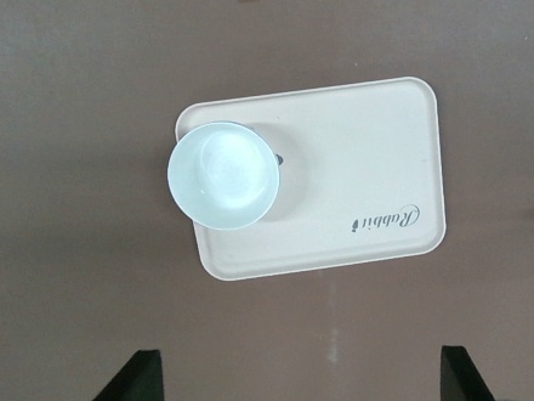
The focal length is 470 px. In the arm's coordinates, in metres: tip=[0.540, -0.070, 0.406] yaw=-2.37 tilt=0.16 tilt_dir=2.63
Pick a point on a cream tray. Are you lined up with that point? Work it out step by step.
Cream tray: at (354, 162)
Going straight down, the gripper lands at: (309, 149)
Offset right in the image ≈ 0.055 m
Offset up in the image ≈ -0.017 m
Image right, in the arm's axes = (cos(yaw), sin(yaw)) = (cos(-2.37), sin(-2.37)) = (-0.717, -0.697)
Image up, in the arm's axes = (-sin(yaw), cos(yaw)) = (0.697, -0.717)
Move = offset right * image right + offset up * image up = 0.055 * (-0.717, -0.697) + (-0.017) * (0.697, -0.717) = (-0.051, -0.026) m
Target = tip + move = (0.540, -0.070) + (-0.051, -0.026) = (0.489, -0.096) m
Length of the move = sqrt((-0.051)^2 + (-0.026)^2) = 0.057 m
Lined up (within 0.02 m)? 0.057 >= 0.02, so no
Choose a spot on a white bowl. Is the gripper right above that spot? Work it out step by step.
White bowl: at (223, 175)
Going straight down, the gripper lands at: (309, 149)
Offset right in the image ≈ -0.101 m
Offset up in the image ≈ -0.025 m
Image right, in the arm's axes = (cos(yaw), sin(yaw)) = (cos(-2.37), sin(-2.37)) = (-0.717, -0.697)
Image up, in the arm's axes = (-sin(yaw), cos(yaw)) = (0.697, -0.717)
Move = offset right * image right + offset up * image up = -0.101 * (-0.717, -0.697) + (-0.025) * (0.697, -0.717) = (0.055, 0.088) m
Target = tip + move = (0.540, -0.070) + (0.055, 0.088) = (0.595, 0.018) m
Length of the move = sqrt(0.055^2 + 0.088^2) = 0.104 m
Lined up (within 0.02 m)? 0.104 >= 0.02, so no
